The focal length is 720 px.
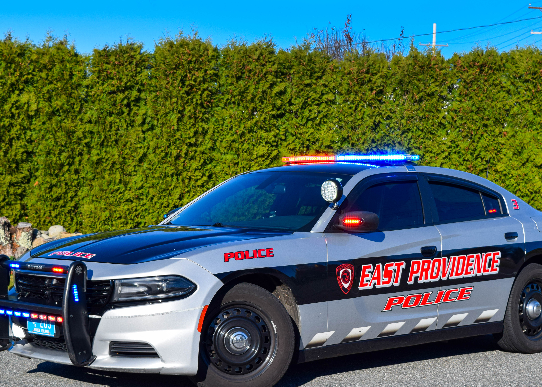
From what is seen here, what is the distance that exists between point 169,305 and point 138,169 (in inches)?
296

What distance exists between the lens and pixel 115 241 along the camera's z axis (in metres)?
5.28

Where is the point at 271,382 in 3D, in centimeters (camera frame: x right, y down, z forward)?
(0, 131, 499)

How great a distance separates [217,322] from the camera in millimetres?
4856

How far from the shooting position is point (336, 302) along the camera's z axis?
17.4ft

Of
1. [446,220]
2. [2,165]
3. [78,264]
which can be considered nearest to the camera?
[78,264]

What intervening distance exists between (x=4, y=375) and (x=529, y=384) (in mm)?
4046

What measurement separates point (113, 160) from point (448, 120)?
19.0 feet

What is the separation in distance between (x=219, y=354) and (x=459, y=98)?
893 centimetres

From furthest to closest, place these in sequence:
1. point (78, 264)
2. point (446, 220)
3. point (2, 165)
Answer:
point (2, 165) > point (446, 220) > point (78, 264)

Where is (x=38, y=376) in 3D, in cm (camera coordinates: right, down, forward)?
(-179, 141, 555)

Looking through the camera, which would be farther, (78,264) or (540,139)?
(540,139)

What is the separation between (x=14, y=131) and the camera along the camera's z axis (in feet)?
38.8

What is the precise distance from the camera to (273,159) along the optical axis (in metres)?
12.3

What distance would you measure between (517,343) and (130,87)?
7.81 meters

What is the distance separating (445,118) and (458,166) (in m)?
0.89

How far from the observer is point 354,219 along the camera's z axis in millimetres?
5339

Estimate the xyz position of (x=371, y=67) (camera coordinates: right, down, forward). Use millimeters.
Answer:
(1738, -2177, 12437)

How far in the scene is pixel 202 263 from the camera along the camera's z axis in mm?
4789

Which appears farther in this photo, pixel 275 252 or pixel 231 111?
pixel 231 111

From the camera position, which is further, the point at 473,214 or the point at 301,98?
the point at 301,98

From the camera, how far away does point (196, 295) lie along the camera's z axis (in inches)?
185

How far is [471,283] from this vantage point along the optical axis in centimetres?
610
